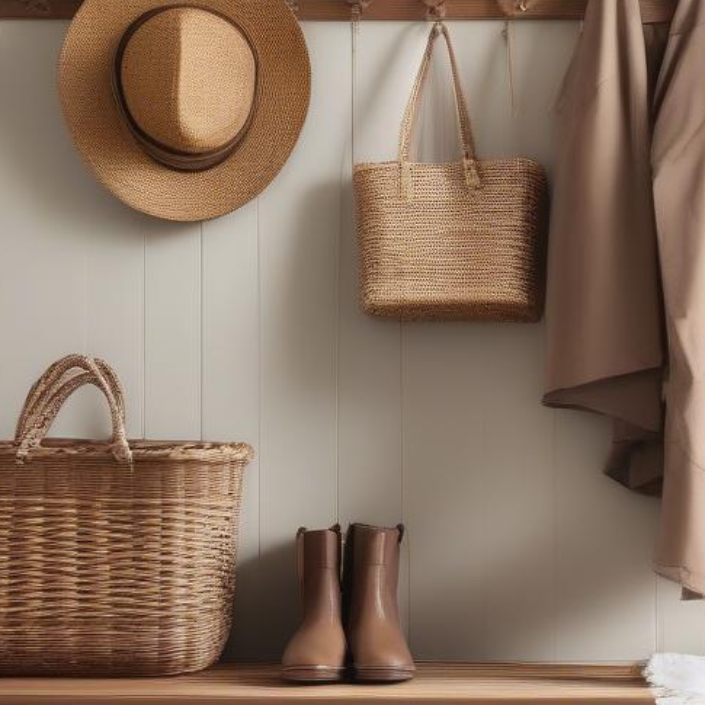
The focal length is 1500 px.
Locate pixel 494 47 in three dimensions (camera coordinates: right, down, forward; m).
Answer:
(0.24, -0.52, 2.58)

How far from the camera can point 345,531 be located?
2.56 meters

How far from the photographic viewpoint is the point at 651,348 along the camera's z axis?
2.38 metres

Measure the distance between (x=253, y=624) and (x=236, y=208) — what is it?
0.71 meters

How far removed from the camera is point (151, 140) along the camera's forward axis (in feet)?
8.26

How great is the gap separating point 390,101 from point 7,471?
92cm

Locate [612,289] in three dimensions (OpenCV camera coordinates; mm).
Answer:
(413, -98, 2380)

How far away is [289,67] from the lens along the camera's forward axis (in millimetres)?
2542

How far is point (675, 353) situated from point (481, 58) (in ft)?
2.06

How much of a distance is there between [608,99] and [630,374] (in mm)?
444

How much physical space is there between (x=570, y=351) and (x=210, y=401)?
625mm

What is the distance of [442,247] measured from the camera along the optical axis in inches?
96.0

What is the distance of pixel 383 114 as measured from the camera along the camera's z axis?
2585mm

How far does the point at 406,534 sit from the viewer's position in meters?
2.55

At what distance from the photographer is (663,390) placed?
2413mm

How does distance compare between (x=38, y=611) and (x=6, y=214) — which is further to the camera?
(x=6, y=214)

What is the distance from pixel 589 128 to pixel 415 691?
0.94 meters

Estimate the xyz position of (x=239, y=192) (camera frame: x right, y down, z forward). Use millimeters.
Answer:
(-189, -266, 2533)

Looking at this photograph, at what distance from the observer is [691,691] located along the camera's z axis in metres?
2.15
